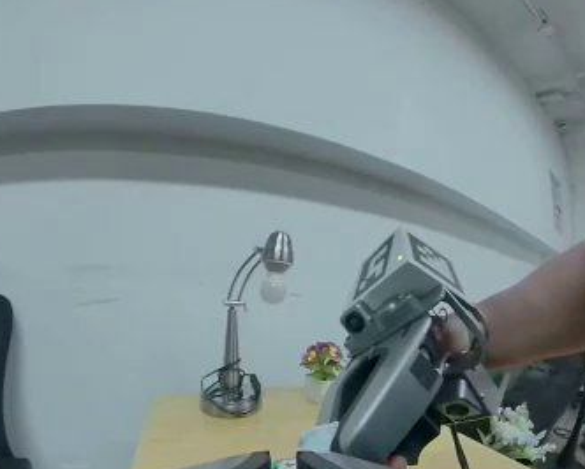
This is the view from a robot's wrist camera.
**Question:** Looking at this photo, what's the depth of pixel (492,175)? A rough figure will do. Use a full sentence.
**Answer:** From the lens, pixel (492,175) is about 141 cm away.

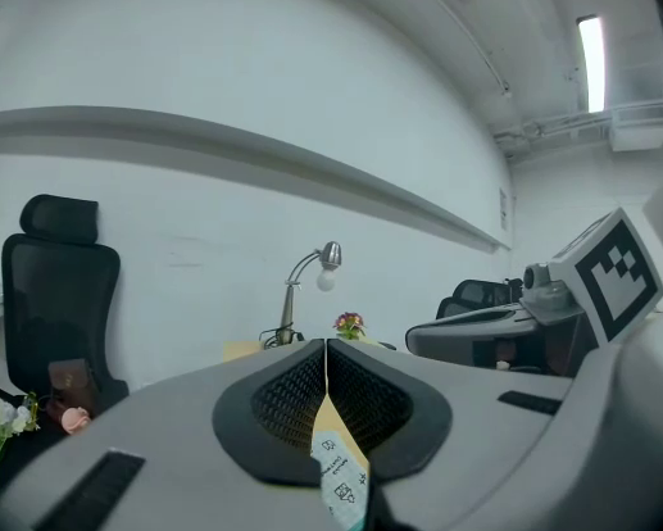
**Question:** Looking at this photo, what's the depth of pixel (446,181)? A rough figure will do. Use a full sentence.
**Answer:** From the lens, pixel (446,181) is about 126 cm away.

